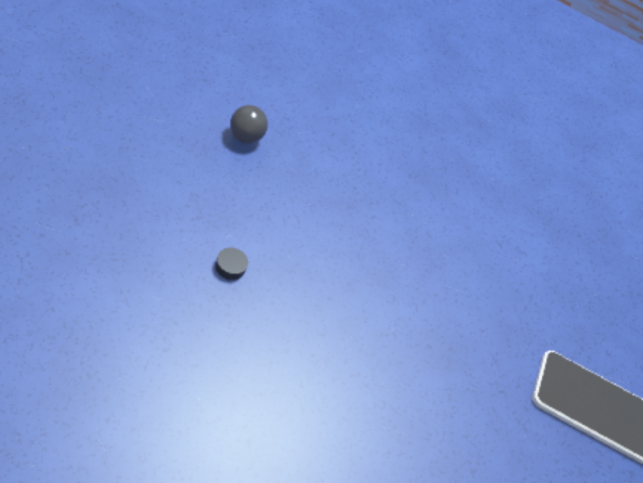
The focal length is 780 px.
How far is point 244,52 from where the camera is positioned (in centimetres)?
97.6

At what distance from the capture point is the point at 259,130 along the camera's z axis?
33.78 inches

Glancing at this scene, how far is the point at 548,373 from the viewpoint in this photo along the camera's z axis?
81.0 cm

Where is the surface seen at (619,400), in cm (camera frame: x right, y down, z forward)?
(30.2, 16.1, 81.8)

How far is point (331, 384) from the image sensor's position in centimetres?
73.3

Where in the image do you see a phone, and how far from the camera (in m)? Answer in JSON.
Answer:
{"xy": [605, 410], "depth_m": 0.804}

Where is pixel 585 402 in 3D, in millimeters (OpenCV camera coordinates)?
(263, 161, 804)

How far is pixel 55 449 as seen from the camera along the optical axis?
0.616 m

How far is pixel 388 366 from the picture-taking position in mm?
765

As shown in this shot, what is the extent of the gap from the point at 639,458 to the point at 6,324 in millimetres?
612

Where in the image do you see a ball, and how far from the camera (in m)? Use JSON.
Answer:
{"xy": [248, 124], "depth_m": 0.852}

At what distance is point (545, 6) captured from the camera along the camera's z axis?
1.256 meters

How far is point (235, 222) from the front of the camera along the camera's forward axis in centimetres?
81.2

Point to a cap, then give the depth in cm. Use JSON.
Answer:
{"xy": [230, 263], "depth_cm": 76.4}
